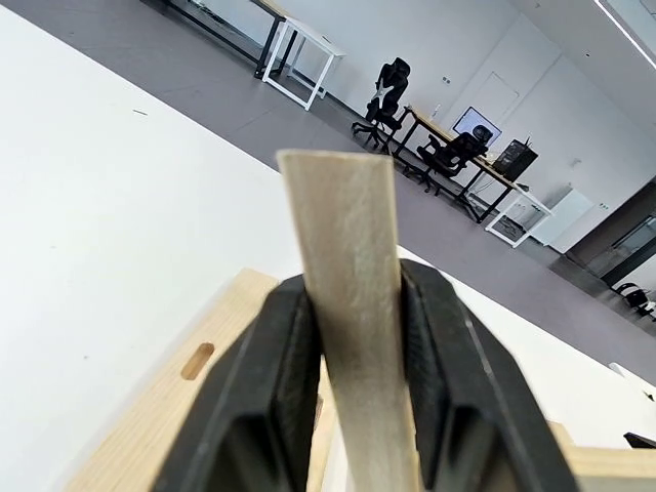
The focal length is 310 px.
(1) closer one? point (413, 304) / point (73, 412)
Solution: Point (413, 304).
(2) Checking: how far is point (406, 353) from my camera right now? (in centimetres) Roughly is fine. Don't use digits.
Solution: Eight centimetres.
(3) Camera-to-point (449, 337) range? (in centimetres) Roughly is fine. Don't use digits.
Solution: Six centimetres.
